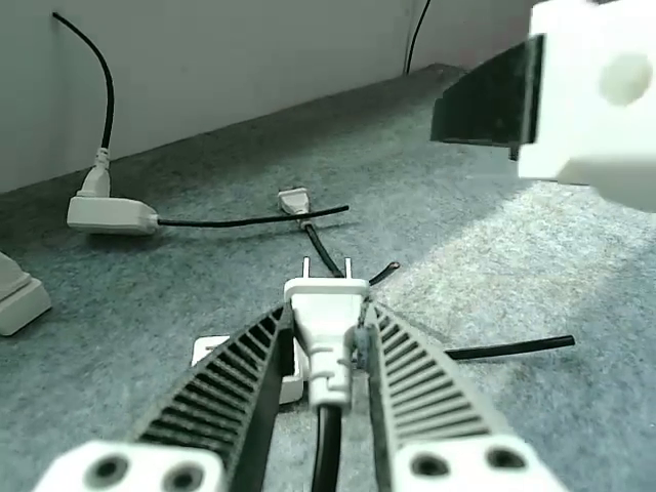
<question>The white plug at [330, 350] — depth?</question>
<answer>10.9 cm</answer>
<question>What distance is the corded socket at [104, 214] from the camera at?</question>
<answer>29.6 cm</answer>
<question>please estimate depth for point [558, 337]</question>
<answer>23.7 cm</answer>
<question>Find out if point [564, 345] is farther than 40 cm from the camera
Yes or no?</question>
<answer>no</answer>
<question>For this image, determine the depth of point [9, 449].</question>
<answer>19.5 cm</answer>
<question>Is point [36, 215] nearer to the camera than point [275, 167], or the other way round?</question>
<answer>point [36, 215]</answer>
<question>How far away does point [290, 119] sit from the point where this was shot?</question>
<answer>49.4 cm</answer>
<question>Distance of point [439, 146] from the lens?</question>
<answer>43.9 cm</answer>
